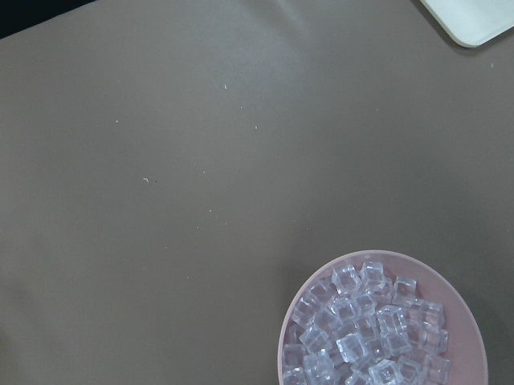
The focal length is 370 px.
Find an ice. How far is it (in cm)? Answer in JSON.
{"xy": [347, 281], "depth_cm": 38.0}
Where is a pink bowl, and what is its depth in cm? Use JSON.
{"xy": [467, 352], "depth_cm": 36.2}
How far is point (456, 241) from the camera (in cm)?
48.4
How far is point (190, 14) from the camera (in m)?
0.528
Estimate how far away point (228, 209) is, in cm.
45.2
